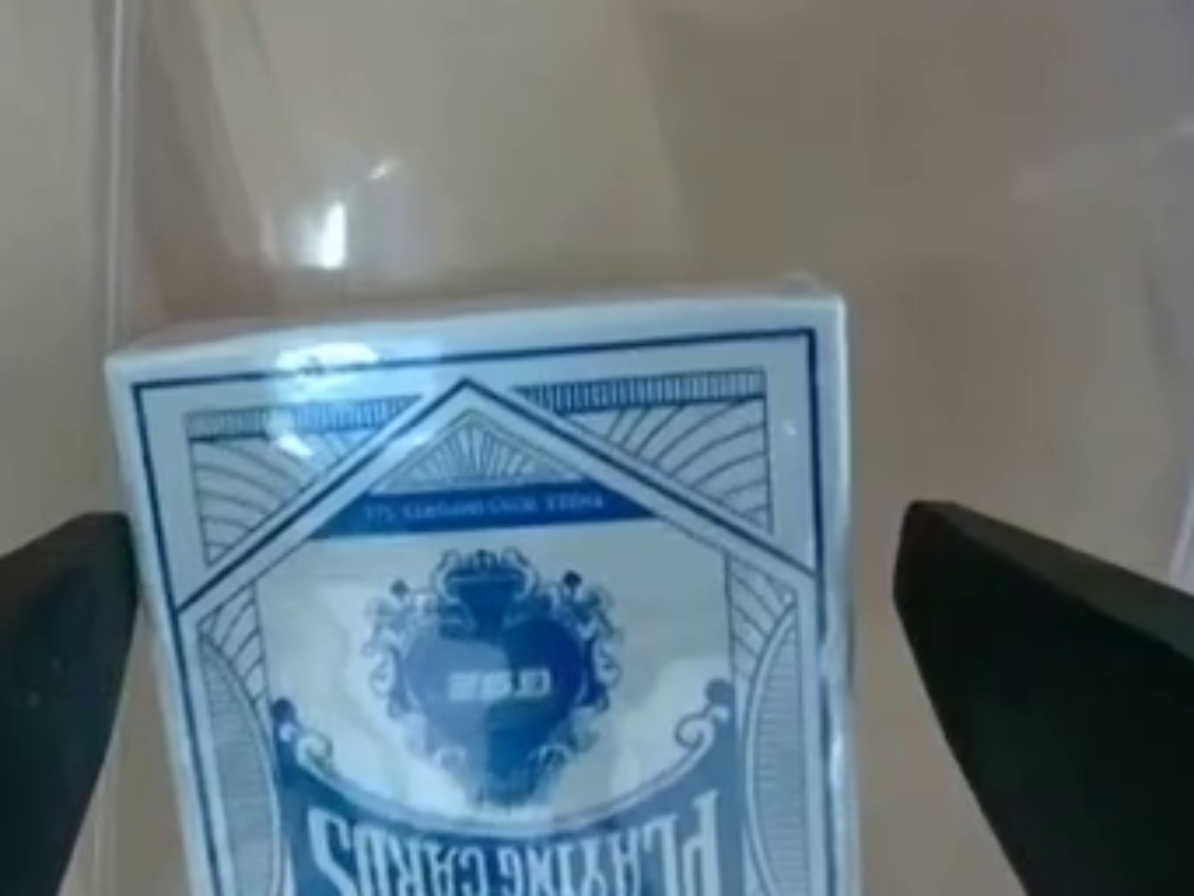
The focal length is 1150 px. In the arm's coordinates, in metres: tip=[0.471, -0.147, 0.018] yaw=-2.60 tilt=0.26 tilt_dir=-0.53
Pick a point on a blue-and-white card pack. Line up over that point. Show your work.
Blue-and-white card pack: at (491, 509)
Going straight down, the gripper lands at: (545, 573)
Error right in the image: about -0.005 m
Error up in the image: about 0.007 m
Image right, in the arm's axes = (cos(yaw), sin(yaw)) = (cos(-2.60), sin(-2.60)) = (-0.857, -0.516)
Image up, in the arm's axes = (-sin(yaw), cos(yaw)) = (0.516, -0.857)
Move = error right * image right + error up * image up = -0.005 * (-0.857, -0.516) + 0.007 * (0.516, -0.857) = (0.008, -0.003) m
New position = tip + move = (0.471, -0.147) + (0.008, -0.003) = (0.479, -0.150) m
Distance to move = sqrt(0.008^2 + (-0.003)^2) = 0.009 m
Lined up to begin with (within 0.02 m)? 0.009 < 0.02, so yes
